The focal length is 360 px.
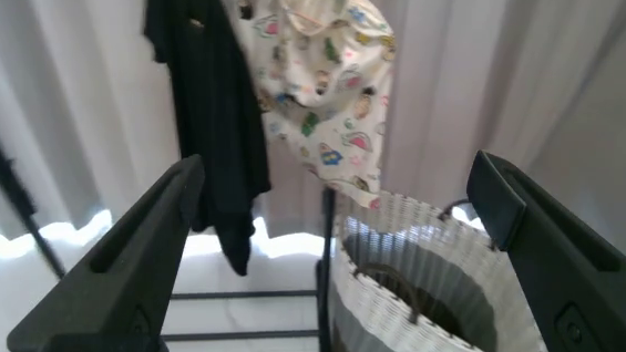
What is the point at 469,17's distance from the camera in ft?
3.570

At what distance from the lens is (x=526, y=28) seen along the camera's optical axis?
1121mm

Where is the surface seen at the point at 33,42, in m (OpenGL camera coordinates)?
(-0.867, 0.414, -1.089)

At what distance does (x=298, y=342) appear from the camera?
3.601ft

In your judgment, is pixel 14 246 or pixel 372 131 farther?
pixel 14 246

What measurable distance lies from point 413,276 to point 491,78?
725 mm

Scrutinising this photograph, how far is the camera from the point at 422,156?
1440 millimetres

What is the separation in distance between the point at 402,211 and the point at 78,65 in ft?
3.697

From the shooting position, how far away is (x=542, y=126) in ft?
4.506

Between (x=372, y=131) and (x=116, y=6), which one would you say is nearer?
(x=372, y=131)

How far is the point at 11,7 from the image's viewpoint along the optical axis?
1020mm

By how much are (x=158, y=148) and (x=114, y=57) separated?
0.367 meters

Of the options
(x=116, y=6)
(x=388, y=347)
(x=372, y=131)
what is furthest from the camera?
(x=116, y=6)

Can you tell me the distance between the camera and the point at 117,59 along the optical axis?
114.6 cm

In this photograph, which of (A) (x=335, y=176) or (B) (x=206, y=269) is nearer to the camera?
(A) (x=335, y=176)

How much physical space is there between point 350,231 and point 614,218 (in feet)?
2.888

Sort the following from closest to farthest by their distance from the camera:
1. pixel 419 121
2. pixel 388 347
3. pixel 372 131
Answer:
pixel 372 131
pixel 388 347
pixel 419 121

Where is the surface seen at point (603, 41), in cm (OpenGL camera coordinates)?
(94.5, 43.8, -115.7)

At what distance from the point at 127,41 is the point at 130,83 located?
0.484 feet

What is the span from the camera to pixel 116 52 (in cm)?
113.3

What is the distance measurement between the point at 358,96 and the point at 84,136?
1.181m

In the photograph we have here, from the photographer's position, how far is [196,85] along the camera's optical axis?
25.64 inches

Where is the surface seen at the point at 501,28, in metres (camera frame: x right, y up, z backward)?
(0.591, 0.464, -1.116)
